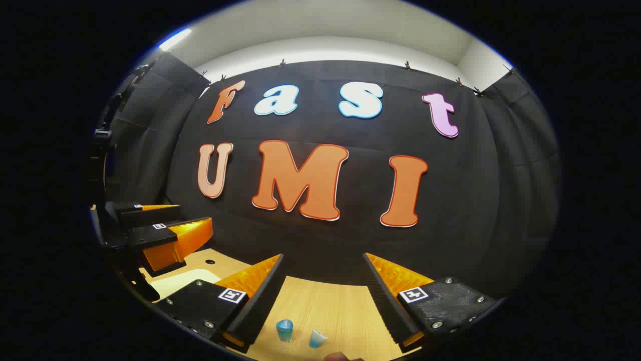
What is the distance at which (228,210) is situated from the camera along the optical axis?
26.11 inches

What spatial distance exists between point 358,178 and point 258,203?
0.421 m

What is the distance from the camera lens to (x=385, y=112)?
592mm

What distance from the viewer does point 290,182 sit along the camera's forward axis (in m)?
0.617

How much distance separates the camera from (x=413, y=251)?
554 millimetres

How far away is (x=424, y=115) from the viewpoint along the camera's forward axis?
0.562 m

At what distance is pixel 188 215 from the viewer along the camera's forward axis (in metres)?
0.709

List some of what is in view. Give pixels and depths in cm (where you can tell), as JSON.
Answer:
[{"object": "table", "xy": [330, 306], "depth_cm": 46.0}, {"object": "blue bottle", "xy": [285, 330]}]

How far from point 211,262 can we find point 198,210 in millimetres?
335

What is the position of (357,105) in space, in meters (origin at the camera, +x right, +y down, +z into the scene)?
(0.151, -0.398, 0.619)

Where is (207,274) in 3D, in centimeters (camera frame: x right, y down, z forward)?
(-53.5, 46.3, 48.2)

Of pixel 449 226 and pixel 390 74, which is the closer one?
pixel 449 226

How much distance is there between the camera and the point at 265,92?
716 millimetres

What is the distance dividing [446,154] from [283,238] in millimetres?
818

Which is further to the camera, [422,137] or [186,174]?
[186,174]

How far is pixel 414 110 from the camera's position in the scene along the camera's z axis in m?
0.570

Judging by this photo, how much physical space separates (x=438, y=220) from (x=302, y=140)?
69.0 cm

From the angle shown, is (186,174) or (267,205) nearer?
(267,205)
